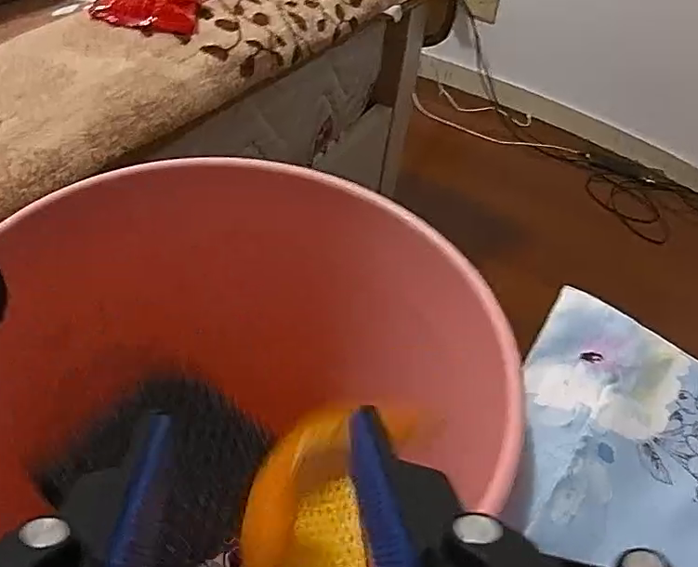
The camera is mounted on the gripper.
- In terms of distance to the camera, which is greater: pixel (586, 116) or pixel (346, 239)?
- pixel (586, 116)
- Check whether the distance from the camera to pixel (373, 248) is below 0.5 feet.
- no
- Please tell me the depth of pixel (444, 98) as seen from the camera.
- approximately 5.1 feet
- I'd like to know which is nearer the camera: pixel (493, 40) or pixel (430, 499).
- pixel (430, 499)
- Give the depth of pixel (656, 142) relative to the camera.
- approximately 4.7 feet
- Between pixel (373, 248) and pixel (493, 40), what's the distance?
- approximately 4.8 feet
